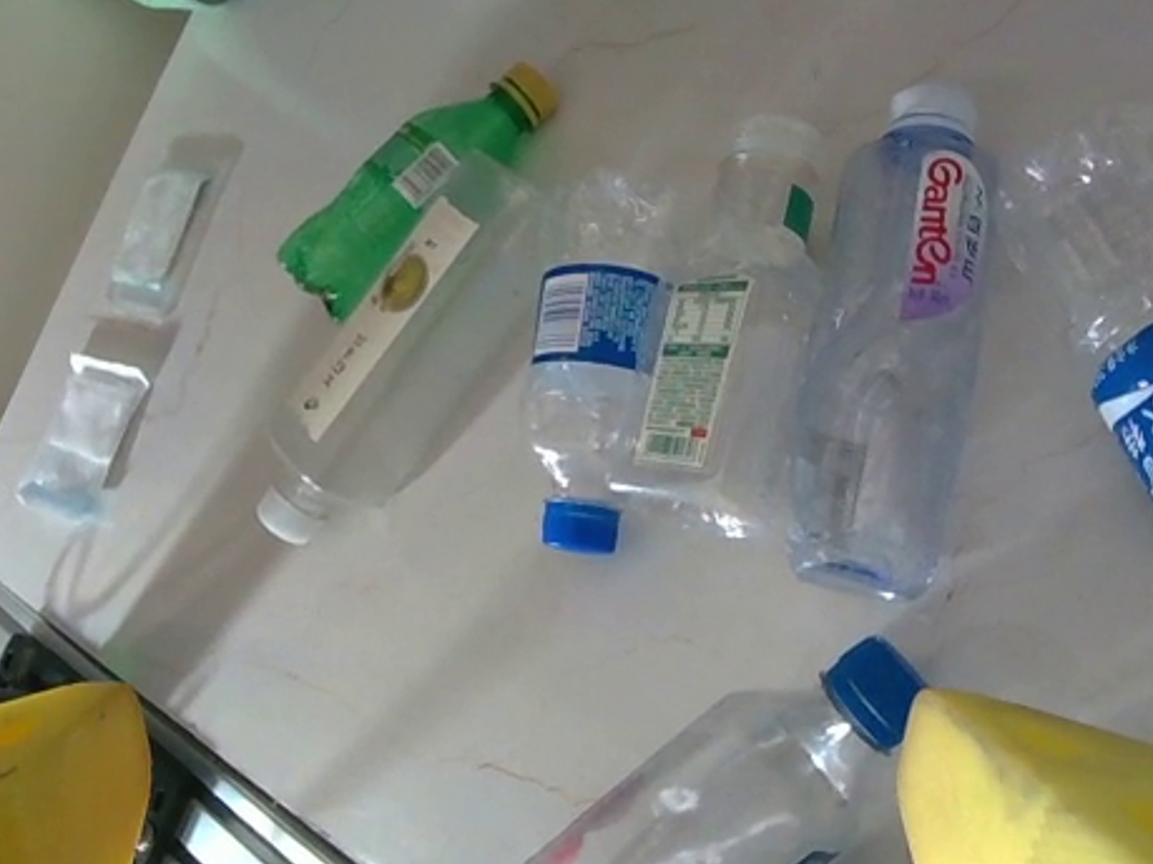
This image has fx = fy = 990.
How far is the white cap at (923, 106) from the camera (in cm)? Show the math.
Actual span ≈ 2.8 cm
Edges: (893, 104), (975, 112)
Span in the image = sqrt((975 - 893)^2 + (112 - 104)^2) = 82 px
Distance = focal length * actual span / span in the image = 990 * 2.8 / 82 = 33.8 cm
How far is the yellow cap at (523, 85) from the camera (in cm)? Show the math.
Actual span ≈ 3.2 cm
Edges: (508, 69), (551, 114)
Span in the image = sqrt((551 - 508)^2 + (114 - 69)^2) = 62 px
Distance = focal length * actual span / span in the image = 990 * 3.2 / 62 = 51.1 cm
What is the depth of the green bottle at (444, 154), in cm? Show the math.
Actual span ≈ 16.0 cm
Edges: (303, 287), (534, 71)
Span in the image = sqrt((534 - 303)^2 + (287 - 71)^2) = 316 px
Distance = focal length * actual span / span in the image = 990 * 16.0 / 316 = 50.1 cm
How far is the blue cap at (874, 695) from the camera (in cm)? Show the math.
Actual span ≈ 2.5 cm
Edges: (851, 719), (908, 662)
Span in the image = sqrt((908 - 851)^2 + (719 - 662)^2) = 81 px
Distance = focal length * actual span / span in the image = 990 * 2.5 / 81 = 30.6 cm
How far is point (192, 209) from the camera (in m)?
0.674
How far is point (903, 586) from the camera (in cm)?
31.6
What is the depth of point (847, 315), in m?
0.336
